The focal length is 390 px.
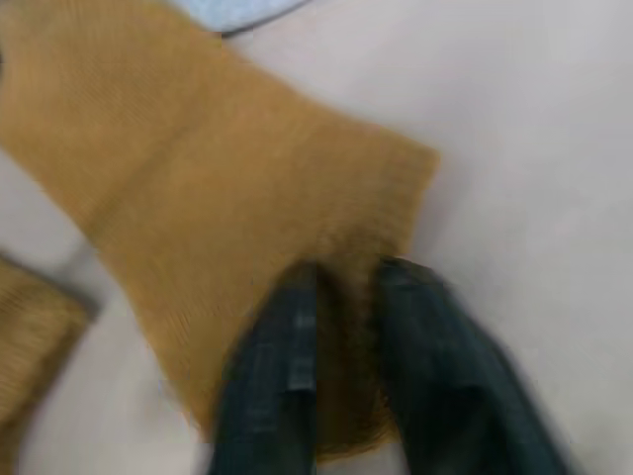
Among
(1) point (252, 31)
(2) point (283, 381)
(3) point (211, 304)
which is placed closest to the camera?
(2) point (283, 381)

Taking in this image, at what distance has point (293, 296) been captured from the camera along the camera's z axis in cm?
7.8

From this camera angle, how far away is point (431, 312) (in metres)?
0.069

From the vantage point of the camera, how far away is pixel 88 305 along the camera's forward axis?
11.0 cm

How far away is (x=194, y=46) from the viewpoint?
4.98 inches

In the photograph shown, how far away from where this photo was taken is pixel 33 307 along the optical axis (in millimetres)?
103

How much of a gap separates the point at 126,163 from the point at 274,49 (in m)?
0.068

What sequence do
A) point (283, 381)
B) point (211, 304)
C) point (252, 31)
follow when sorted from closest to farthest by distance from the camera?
1. point (283, 381)
2. point (211, 304)
3. point (252, 31)

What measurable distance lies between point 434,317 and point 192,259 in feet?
0.210

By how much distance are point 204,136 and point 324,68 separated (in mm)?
51

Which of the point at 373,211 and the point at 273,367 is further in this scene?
the point at 373,211

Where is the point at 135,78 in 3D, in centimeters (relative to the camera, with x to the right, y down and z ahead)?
(-5.6, -5.0, 12.3)

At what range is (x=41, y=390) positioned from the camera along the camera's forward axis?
9.9cm

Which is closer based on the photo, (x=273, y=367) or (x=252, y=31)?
(x=273, y=367)

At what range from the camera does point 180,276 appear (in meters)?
0.102

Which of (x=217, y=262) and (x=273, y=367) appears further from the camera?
(x=217, y=262)

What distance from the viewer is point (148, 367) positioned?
10.0cm

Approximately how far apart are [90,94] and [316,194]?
0.267 feet

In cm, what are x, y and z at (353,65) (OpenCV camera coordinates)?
(1.5, -6.0, 13.7)

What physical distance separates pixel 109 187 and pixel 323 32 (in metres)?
0.094

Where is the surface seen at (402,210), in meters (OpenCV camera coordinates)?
(0.023, -0.007, 0.100)

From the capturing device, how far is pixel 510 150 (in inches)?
4.64

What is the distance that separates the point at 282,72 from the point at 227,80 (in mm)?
24
